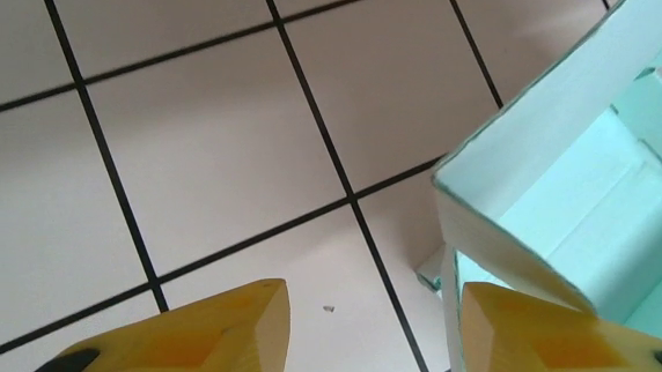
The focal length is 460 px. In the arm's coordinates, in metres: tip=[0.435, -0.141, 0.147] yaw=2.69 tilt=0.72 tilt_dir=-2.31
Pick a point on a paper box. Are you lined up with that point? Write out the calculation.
Paper box: at (593, 200)
Spot straight below the gripper: (308, 266)
Error right in the picture ~ 0.161 m
Error up in the picture ~ 0.033 m
Picture right, in the arm's axes = (cos(yaw), sin(yaw)) = (cos(2.69), sin(2.69)) = (-0.900, 0.436)
Picture up, in the arm's axes = (-sin(yaw), cos(yaw)) = (-0.436, -0.900)
Move = error right * picture right + error up * picture up = 0.161 * (-0.900, 0.436) + 0.033 * (-0.436, -0.900) = (-0.159, 0.040) m
Goal = tip + move = (0.435, -0.141) + (-0.159, 0.040) = (0.276, -0.101) m
Distance to move = sqrt((-0.159)**2 + 0.040**2) = 0.164 m
Lined up (within 0.02 m)? 0.164 >= 0.02, so no
